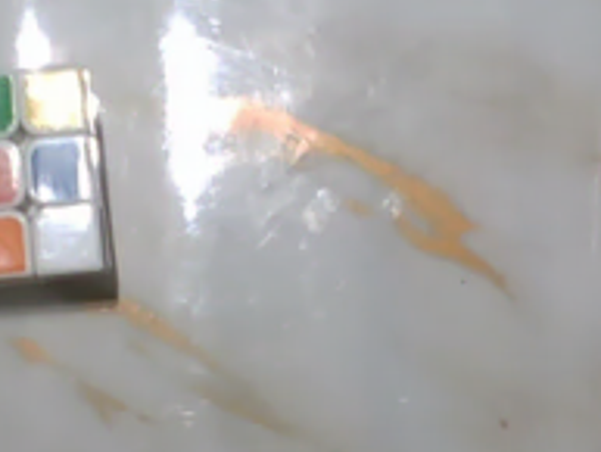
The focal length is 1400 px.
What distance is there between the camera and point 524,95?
435 mm

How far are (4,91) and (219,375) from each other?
0.11 metres

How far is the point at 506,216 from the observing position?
0.43 meters

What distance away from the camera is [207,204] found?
1.402 ft

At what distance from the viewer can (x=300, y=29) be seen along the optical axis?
0.43m

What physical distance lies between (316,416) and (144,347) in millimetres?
56

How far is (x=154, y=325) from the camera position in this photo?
424mm

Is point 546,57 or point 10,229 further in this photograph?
point 546,57

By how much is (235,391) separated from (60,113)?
105 millimetres

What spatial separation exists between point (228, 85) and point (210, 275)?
0.06 metres

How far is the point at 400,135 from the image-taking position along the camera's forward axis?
1.418 ft

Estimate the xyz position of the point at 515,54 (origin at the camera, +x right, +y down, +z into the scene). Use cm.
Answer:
(6.4, -5.1, 43.6)

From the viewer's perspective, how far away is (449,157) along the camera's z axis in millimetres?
433

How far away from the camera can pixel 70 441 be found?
1.380 ft

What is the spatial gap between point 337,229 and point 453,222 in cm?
3.5

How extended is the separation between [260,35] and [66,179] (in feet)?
0.30

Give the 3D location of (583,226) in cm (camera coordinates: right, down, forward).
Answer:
(8.5, 0.0, 43.4)

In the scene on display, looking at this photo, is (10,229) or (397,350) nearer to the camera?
(10,229)

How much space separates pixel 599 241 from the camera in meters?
0.43

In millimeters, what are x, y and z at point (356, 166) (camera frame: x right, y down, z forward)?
(17, -18, 431)
